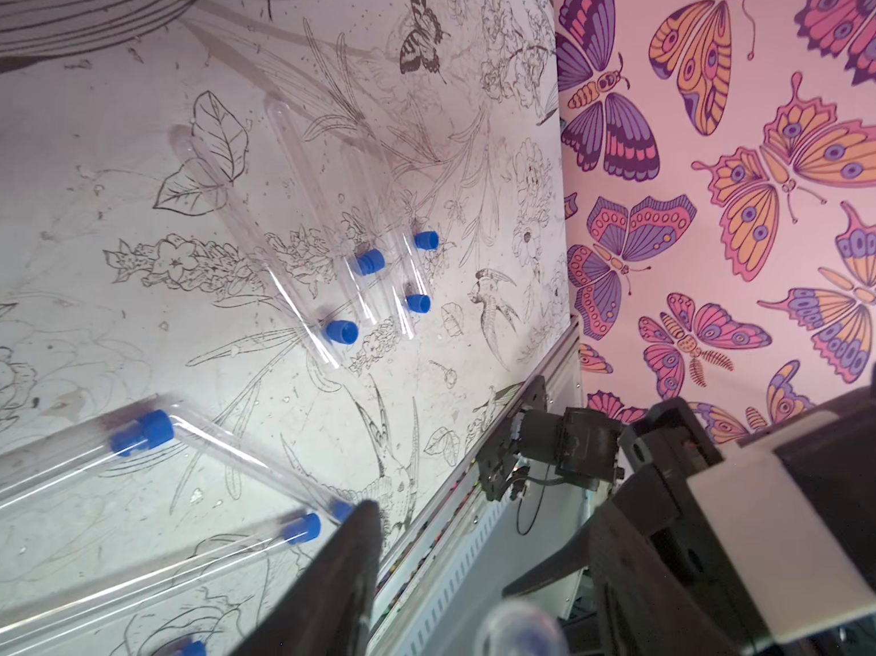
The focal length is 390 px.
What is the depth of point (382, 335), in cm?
32.4
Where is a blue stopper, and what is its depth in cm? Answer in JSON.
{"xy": [342, 330], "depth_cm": 26.5}
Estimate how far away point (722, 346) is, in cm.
67.9
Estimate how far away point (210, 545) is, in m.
0.218
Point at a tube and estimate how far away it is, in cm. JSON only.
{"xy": [143, 588], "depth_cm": 19.2}
